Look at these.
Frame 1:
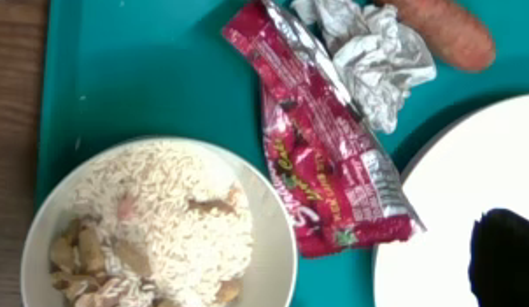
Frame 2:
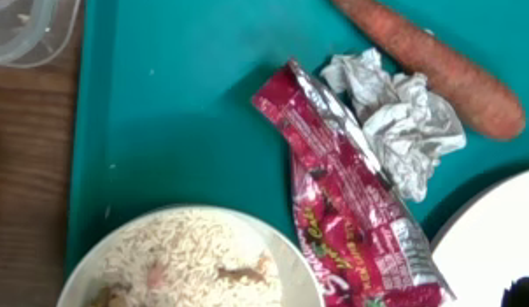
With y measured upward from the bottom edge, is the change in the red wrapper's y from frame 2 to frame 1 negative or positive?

positive

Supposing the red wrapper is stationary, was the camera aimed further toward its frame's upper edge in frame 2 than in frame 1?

yes

